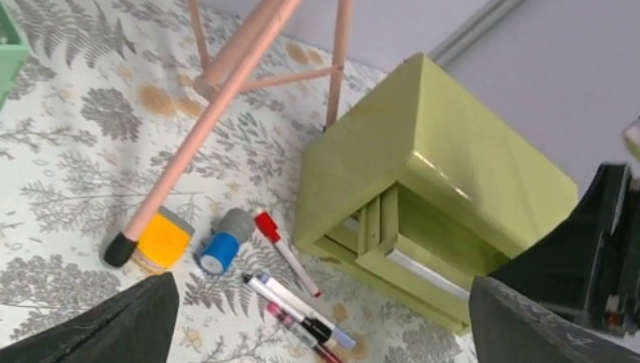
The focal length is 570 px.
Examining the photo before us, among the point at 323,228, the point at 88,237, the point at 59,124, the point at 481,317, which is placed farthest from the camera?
the point at 323,228

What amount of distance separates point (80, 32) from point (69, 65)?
0.053 meters

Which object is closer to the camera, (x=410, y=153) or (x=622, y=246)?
(x=622, y=246)

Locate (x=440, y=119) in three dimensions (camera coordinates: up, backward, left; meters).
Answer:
(0.060, -0.560, -0.117)

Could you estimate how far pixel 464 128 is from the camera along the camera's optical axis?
0.579 meters

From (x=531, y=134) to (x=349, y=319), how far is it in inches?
17.33

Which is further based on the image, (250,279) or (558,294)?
(250,279)

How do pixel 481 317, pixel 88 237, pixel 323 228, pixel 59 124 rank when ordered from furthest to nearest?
pixel 323 228 → pixel 59 124 → pixel 88 237 → pixel 481 317

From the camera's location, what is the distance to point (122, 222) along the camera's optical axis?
0.491 metres

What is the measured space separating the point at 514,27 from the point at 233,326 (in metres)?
0.663

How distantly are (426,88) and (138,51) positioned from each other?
30.8 centimetres

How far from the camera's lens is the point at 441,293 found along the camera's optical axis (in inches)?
21.56

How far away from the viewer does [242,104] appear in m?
0.691

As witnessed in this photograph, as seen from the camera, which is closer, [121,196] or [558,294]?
[558,294]

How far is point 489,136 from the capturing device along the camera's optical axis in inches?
23.93

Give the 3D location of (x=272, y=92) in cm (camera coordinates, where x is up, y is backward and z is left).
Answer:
(11.4, -74.7, 6.0)

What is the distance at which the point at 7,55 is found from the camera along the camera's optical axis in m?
0.401

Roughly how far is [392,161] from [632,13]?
1.593 ft

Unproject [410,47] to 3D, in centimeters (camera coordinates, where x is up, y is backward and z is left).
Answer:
(22.1, -96.0, -15.2)

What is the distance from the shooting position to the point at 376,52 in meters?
0.947

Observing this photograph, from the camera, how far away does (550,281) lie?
1.222ft

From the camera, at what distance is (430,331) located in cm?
69.1

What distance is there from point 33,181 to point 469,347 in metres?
0.543
